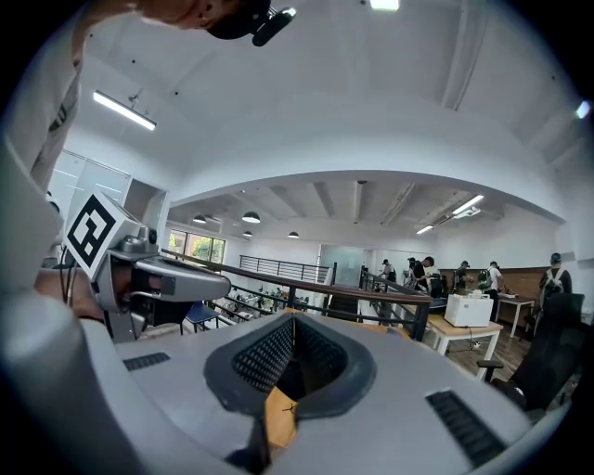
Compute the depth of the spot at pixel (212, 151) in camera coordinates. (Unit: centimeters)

229 cm

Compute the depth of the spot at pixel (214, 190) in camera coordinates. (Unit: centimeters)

199 cm

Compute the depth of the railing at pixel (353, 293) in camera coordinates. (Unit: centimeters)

112 cm

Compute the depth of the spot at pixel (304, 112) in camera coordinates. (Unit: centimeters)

162 cm

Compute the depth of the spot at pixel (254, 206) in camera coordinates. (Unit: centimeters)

569 cm

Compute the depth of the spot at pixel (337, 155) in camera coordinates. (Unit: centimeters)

133 cm

